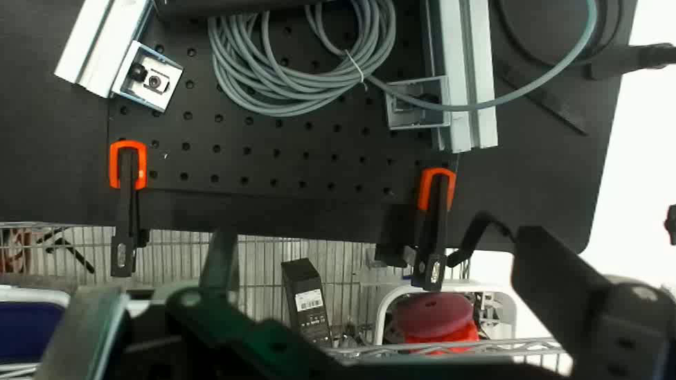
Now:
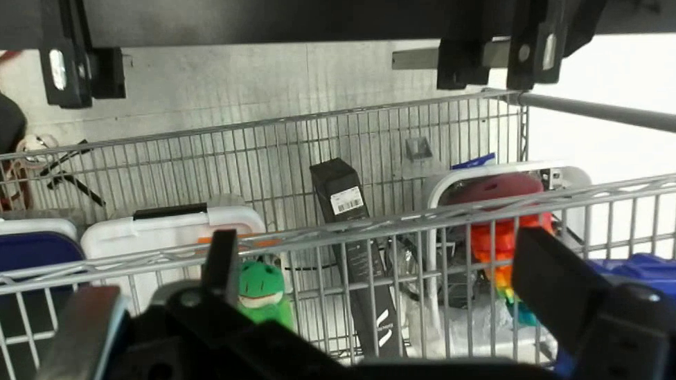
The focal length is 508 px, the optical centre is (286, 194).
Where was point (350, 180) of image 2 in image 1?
[314, 282]
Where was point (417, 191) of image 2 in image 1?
[371, 297]
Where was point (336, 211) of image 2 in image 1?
[299, 308]
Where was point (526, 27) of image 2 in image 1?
[425, 249]
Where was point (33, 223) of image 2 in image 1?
[37, 293]
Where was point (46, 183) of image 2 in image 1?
[46, 248]
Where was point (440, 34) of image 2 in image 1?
[373, 239]
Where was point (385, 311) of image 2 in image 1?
out of view
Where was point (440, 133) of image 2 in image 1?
hidden
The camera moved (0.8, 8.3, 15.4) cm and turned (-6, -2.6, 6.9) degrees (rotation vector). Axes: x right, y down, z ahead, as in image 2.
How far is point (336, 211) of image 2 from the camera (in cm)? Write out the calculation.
Match in image 1: (299, 308)
Lens distortion: small
Without the rotation = (299, 308) rotated by (6, 2.6, -6.9) degrees = (332, 250)
Shift in y = 250 - 211 = 39 px
Pixels from centre = 250 - 194 = 56 px
Depth = (focal length * move down - pixels from centre * move ahead) / shift = (508 * 8.3 - 56 * 15.4) / 39 = (4216.4 - 862.4) / 39 = 3354 / 39 = 86.0 cm
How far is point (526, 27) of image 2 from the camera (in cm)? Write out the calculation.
Match in image 1: (425, 249)
Lens distortion: small
Without the rotation = (425, 249) rotated by (6, 2.6, -6.9) degrees = (452, 177)
Shift in y = 177 - 27 = 150 px
Pixels from centre = 177 - 194 = -17 px
Depth = (focal length * move down - pixels from centre * move ahead) / shift = (508 * 8.3 - (-17) * 15.4) / 150 = (4216.4 - (-261.8)) / 150 = 4478.2 / 150 = 29.9 cm
